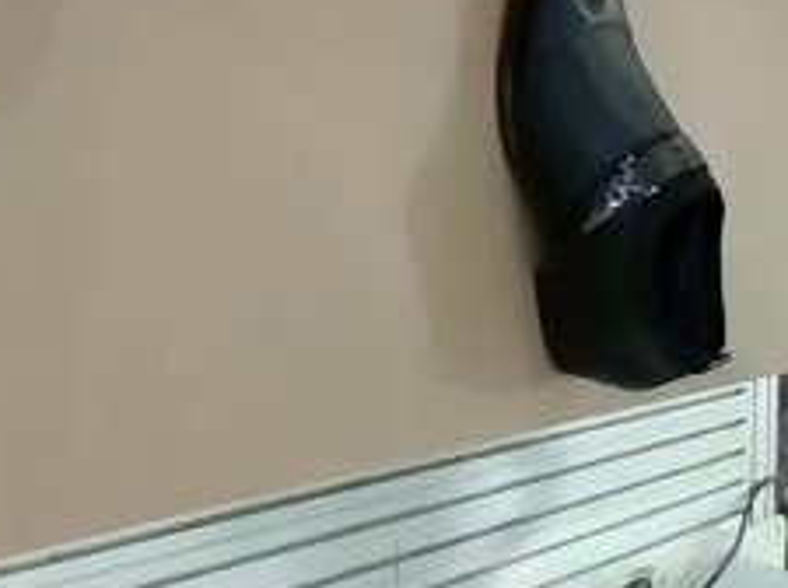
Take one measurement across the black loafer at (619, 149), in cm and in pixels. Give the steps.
Actual size ≈ 9.8 cm
Endpoints: (512, 172), (680, 136)
Size in the image = √((680 − 512)² + (172 − 136)²) = 172 px
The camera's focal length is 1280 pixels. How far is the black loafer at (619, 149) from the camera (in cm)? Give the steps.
Depth = focal length × actual size ÷ size in the image = 1280 × 9.8 ÷ 172 = 72.9 cm
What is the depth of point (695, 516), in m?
1.170
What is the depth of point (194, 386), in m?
0.572
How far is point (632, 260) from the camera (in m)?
0.685
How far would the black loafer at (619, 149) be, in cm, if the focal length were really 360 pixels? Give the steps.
Depth = focal length × actual size ÷ size in the image = 360 × 9.8 ÷ 172 = 20.5 cm
